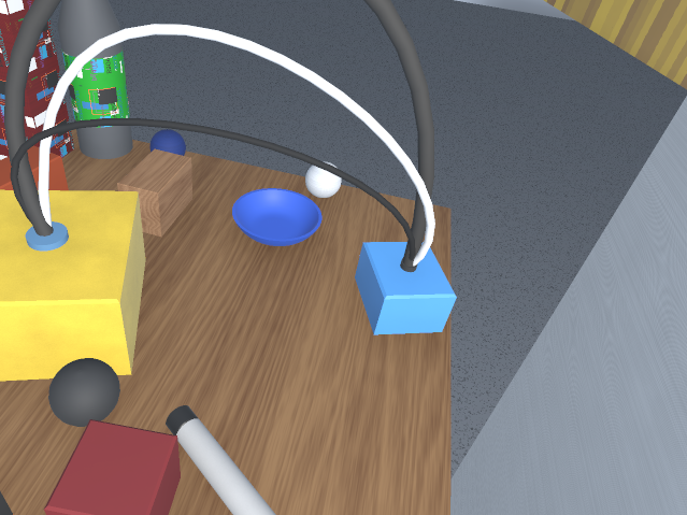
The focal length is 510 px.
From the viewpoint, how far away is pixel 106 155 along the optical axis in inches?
22.12

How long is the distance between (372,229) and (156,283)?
0.228 metres

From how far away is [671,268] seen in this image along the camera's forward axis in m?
0.462

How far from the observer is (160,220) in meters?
0.466

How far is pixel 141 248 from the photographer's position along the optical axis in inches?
16.45

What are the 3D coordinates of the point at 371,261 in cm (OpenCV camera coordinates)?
(2.3, 0.4, 43.1)

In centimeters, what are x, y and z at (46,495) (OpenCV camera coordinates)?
(-17.4, 13.9, 28.7)

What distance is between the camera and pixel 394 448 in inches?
13.88

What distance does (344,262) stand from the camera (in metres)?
0.493

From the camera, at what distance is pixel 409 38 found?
31.2 centimetres

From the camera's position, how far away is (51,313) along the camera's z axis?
0.303 metres

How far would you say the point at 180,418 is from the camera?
320 mm

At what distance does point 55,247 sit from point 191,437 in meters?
0.157

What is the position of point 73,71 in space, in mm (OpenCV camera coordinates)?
(-174, -120, 314)
